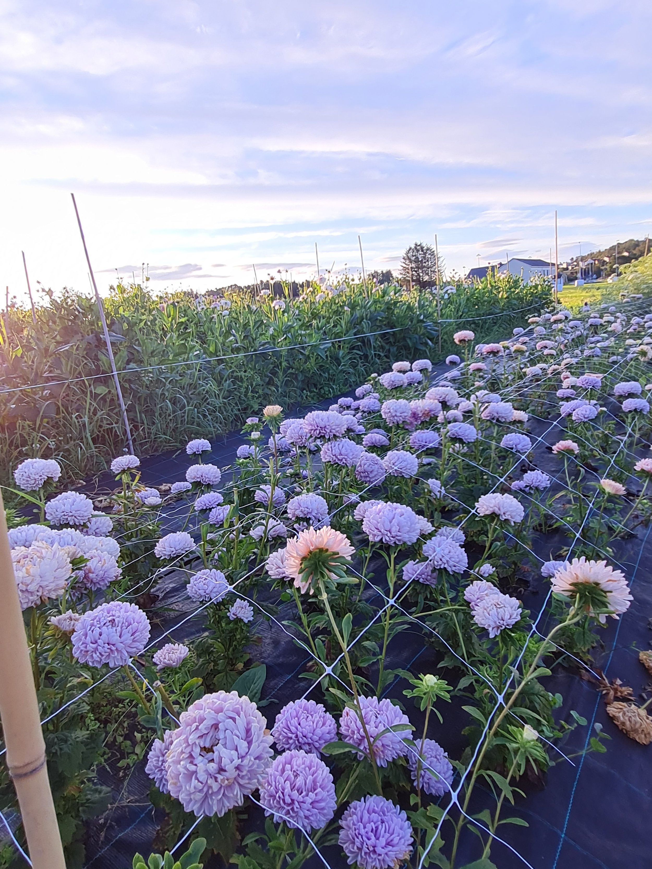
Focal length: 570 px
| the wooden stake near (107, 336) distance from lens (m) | 3.17 |
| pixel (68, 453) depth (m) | 3.17 |
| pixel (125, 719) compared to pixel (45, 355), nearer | pixel (125, 719) |
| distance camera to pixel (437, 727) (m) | 1.56 |
